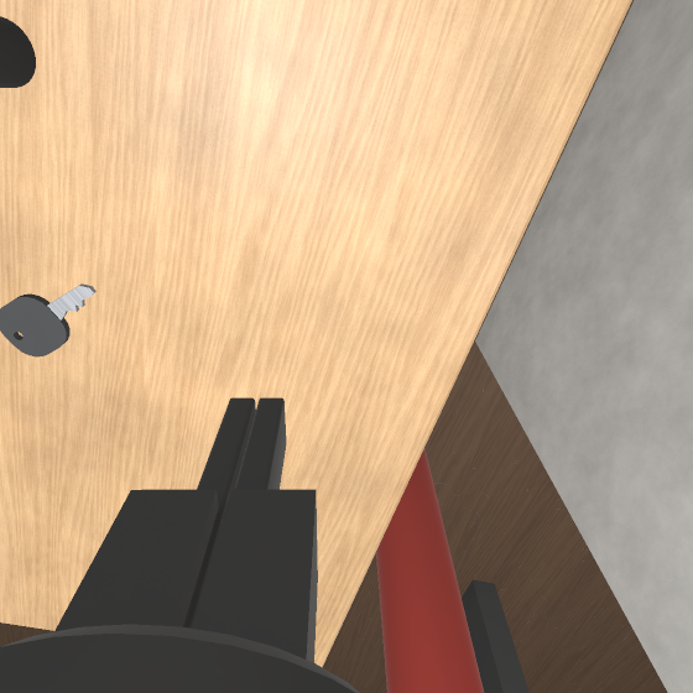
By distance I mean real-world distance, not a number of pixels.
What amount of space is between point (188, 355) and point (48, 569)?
6.95 inches

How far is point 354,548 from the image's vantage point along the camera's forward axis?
0.28 m

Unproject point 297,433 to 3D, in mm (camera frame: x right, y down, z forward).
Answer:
(-24, 44, 242)

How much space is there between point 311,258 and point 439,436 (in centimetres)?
97.9

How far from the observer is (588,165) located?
75.0 cm

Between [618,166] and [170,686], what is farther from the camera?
[618,166]

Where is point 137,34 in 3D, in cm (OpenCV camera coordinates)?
(-7.0, -10.5, 16.4)

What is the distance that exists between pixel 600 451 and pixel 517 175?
1.593 ft

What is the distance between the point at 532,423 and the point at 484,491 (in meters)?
0.54

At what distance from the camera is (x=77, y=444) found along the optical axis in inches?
9.59

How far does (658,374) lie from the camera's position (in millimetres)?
513

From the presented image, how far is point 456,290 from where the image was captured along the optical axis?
208 mm

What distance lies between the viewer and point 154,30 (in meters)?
0.16

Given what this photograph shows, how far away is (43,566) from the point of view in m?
0.28

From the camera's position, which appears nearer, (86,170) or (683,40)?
(86,170)

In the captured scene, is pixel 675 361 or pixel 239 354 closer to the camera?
pixel 239 354

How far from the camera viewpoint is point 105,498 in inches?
10.25
